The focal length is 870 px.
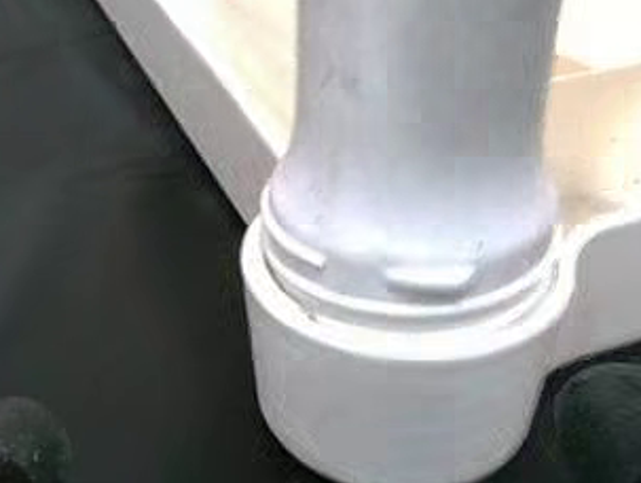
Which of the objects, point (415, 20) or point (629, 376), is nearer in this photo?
point (629, 376)

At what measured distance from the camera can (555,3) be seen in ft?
0.426

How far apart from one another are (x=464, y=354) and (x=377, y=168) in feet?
0.112

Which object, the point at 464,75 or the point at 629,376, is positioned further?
the point at 464,75

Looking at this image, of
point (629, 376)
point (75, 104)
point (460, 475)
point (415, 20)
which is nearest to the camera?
point (629, 376)

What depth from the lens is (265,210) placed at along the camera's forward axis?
0.158 metres

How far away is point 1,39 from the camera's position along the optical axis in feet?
1.138

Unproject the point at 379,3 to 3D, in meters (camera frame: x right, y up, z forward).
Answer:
(0.008, 0.032, 0.123)

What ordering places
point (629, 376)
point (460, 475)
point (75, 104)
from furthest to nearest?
point (75, 104) → point (460, 475) → point (629, 376)

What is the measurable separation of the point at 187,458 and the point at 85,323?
0.053 m

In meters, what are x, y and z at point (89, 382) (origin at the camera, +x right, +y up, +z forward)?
(-0.053, -0.032, 0.194)

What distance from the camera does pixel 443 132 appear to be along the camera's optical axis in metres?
0.134

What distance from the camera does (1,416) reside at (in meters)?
0.089

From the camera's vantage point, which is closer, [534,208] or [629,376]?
[629,376]

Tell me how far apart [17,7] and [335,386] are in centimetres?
28.7

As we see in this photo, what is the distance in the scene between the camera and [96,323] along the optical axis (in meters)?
0.210

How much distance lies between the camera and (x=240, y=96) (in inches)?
8.34

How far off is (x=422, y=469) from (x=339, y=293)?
0.039 meters

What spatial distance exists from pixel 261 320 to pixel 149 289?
2.90 inches

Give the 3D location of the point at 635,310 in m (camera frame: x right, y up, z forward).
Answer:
(0.067, -0.015, 0.188)

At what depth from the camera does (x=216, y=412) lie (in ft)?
0.610

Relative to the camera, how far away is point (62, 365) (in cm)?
19.8

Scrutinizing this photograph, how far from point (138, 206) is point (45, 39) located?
5.13 inches
